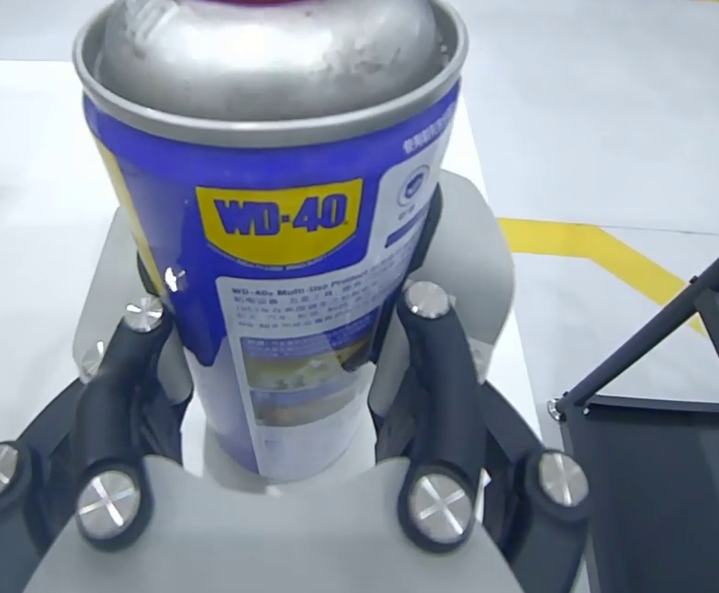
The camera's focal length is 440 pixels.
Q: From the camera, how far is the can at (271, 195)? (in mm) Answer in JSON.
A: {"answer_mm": 59}
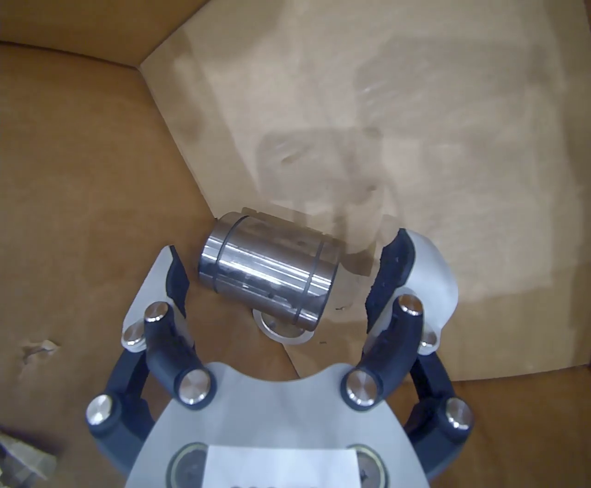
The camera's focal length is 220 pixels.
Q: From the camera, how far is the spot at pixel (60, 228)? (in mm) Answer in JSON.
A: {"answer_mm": 87}
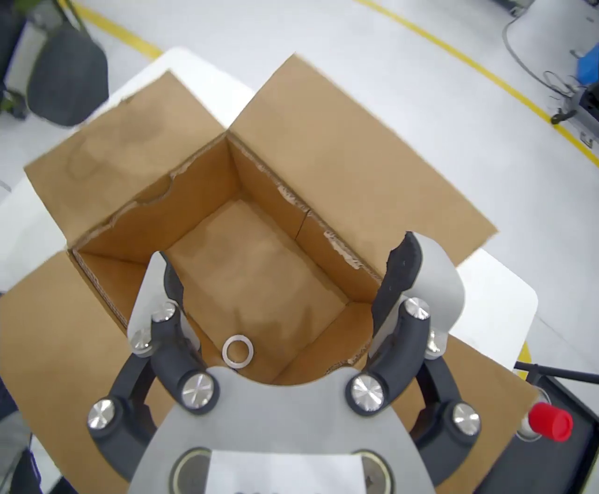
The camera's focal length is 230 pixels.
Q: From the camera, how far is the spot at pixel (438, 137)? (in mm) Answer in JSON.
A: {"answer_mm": 1338}
